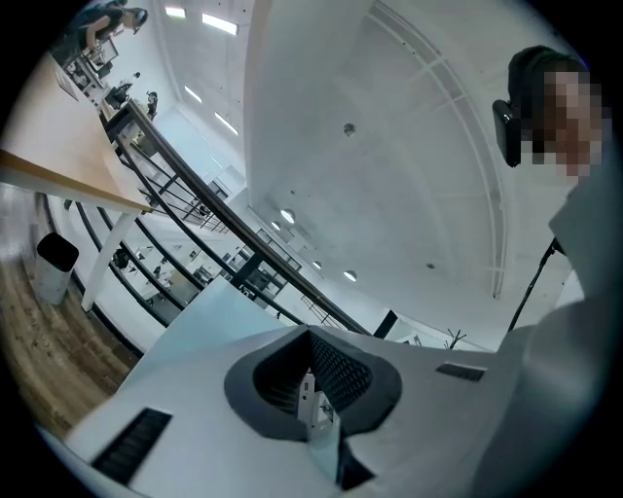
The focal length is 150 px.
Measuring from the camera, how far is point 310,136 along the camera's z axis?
264.7 cm

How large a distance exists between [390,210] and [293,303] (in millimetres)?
6345

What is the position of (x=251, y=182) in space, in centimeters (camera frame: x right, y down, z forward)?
(-178.7, -198.9, 403.7)

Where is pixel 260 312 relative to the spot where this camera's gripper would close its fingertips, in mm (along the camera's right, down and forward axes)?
(-248, 252, 534)

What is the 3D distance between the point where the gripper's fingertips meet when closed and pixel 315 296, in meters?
0.822

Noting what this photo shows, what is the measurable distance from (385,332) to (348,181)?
5183 mm

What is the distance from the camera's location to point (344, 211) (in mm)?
3772

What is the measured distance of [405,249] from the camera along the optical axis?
3242 millimetres

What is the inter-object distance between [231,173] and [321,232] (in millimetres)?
3916

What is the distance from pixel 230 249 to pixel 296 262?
136.44 inches

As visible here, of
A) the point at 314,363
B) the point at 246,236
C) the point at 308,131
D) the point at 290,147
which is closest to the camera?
the point at 314,363

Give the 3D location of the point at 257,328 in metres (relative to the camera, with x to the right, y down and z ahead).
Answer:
(-0.197, 0.294, 0.485)

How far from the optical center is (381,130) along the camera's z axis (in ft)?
6.055

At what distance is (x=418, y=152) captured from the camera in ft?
5.689

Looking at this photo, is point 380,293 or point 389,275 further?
point 380,293

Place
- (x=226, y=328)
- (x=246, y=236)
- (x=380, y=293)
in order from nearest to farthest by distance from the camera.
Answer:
1. (x=226, y=328)
2. (x=246, y=236)
3. (x=380, y=293)

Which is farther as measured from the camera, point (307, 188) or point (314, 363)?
point (307, 188)

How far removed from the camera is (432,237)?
8.347 ft

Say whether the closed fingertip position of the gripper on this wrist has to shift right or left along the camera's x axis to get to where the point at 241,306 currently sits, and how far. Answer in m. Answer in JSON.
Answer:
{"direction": "left", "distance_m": 0.288}

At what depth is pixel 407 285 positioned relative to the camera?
154.00 inches

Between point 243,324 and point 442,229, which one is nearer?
point 243,324

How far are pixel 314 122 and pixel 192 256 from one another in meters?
6.697

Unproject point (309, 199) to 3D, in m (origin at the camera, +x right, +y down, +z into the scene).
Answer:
(-0.064, -1.461, 4.296)

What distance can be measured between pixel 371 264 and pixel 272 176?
4.194 meters

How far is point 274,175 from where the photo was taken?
4170mm

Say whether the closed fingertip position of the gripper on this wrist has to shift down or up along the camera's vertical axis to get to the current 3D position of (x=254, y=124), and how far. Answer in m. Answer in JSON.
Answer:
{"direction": "up", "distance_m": 2.022}

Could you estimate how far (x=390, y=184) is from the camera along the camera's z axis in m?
2.461
